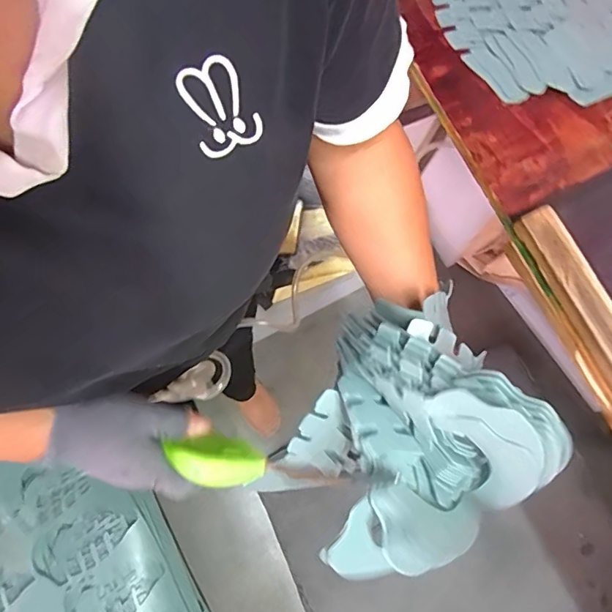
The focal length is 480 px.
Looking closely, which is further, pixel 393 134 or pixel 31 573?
pixel 31 573

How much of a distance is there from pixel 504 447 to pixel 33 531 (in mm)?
993

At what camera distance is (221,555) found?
3.940 feet

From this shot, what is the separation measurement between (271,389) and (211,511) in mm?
359

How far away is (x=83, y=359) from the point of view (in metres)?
0.261

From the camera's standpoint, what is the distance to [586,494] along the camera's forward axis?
126.2cm

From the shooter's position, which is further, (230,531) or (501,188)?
(230,531)

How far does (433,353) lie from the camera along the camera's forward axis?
357mm

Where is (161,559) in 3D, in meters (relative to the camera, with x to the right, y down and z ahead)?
(-0.304, 0.534, 1.004)

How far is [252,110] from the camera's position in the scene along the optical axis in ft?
0.691

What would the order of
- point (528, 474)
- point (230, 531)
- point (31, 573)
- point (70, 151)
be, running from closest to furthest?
point (70, 151) → point (528, 474) → point (31, 573) → point (230, 531)

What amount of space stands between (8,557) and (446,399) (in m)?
1.011

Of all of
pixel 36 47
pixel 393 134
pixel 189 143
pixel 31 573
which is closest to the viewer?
pixel 36 47

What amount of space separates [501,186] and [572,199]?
0.074 metres

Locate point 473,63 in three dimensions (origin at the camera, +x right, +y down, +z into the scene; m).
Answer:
(0.183, -0.265, 0.522)

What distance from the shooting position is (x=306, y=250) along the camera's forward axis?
3.963 ft

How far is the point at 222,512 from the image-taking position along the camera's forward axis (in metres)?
1.223

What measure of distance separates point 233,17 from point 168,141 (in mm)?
55

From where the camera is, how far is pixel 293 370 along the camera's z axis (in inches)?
55.90

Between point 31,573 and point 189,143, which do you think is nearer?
point 189,143

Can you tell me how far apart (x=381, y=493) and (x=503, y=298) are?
1.277 m

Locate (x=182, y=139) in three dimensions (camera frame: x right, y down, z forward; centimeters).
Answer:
(-5.4, -7.2, 20.7)

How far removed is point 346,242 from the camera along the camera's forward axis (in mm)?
427
